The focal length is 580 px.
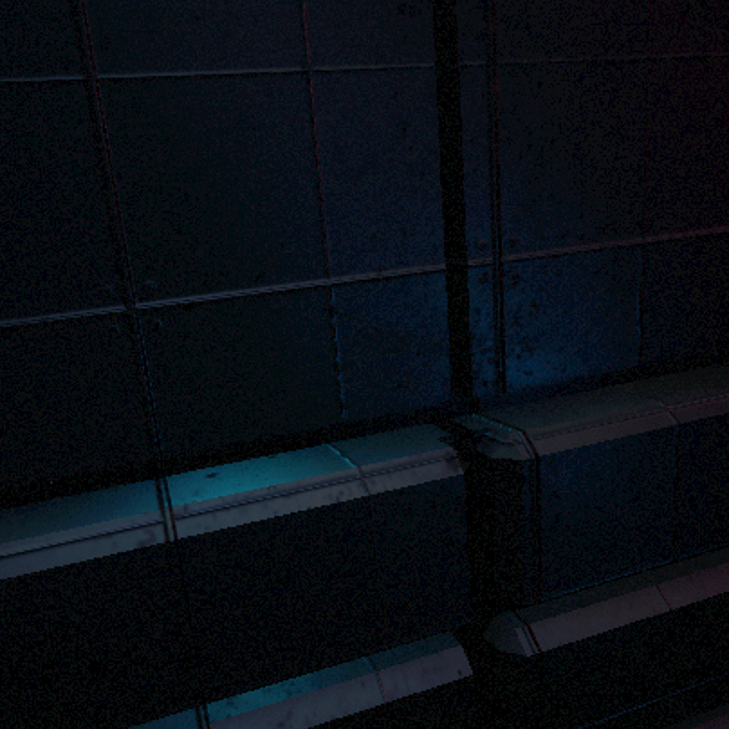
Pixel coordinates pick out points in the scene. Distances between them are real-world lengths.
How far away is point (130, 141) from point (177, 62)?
1.01 feet

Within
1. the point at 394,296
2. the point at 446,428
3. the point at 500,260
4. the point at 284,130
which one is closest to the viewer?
the point at 284,130

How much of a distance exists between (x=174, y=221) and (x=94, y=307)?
1.36 feet

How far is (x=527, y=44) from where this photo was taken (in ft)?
8.01

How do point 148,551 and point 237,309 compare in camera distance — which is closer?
point 148,551

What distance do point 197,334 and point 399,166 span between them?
101 cm

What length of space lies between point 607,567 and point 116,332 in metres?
2.37

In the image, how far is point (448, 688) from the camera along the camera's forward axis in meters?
2.52

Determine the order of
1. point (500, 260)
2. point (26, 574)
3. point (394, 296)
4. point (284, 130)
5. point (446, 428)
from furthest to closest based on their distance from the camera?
point (446, 428) > point (500, 260) > point (394, 296) > point (284, 130) > point (26, 574)

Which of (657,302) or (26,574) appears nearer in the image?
(26,574)

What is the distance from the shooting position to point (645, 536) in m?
2.82

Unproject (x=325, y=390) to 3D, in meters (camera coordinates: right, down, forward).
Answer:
(-0.16, 0.11, 2.32)

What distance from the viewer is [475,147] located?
2.42 meters

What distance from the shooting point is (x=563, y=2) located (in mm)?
2478

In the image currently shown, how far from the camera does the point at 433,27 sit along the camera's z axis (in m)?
2.45

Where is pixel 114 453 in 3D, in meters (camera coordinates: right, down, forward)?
(-0.92, 0.33, 2.02)

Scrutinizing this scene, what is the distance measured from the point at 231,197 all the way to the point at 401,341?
0.88 metres

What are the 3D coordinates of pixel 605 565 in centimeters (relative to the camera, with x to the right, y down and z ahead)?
(108, 92, 276)

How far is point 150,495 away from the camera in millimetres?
2127

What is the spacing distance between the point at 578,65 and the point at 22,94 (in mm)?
2124

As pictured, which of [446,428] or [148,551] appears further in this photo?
[446,428]

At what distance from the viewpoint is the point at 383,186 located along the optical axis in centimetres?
229

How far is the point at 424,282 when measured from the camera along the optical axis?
2421mm
